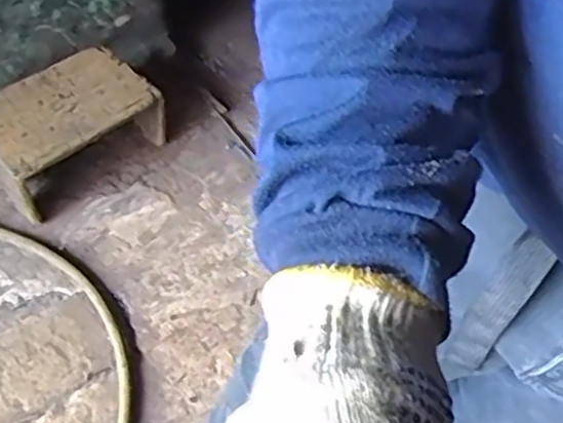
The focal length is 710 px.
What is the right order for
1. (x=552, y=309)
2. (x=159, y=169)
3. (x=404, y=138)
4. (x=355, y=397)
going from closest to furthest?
(x=355, y=397) → (x=404, y=138) → (x=552, y=309) → (x=159, y=169)

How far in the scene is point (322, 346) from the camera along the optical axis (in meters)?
0.213

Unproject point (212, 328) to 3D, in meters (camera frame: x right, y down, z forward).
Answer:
(-0.111, 0.188, 1.141)

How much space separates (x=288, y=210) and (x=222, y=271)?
3.154 ft

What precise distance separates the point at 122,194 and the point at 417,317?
1.086 m

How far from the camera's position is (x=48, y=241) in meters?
1.190

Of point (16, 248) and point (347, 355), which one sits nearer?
point (347, 355)

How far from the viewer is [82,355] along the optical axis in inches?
42.96

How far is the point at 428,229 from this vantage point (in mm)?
241

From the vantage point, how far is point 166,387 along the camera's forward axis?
1072 millimetres

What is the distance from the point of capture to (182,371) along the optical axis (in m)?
1.090

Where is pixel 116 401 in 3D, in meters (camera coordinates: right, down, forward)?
(-0.249, 0.286, 1.062)

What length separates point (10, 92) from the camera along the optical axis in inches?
47.20

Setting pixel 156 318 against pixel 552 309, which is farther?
pixel 156 318

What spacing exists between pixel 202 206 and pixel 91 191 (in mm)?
201

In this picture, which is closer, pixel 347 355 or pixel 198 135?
pixel 347 355

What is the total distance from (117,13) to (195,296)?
556 mm

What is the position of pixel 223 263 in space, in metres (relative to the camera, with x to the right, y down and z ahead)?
(-0.100, 0.088, 1.205)

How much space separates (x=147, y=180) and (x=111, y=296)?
247 millimetres

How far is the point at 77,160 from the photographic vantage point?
49.00 inches

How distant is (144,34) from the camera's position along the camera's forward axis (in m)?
1.369

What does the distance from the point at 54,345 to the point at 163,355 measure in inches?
6.78

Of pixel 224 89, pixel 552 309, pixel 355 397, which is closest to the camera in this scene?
pixel 355 397
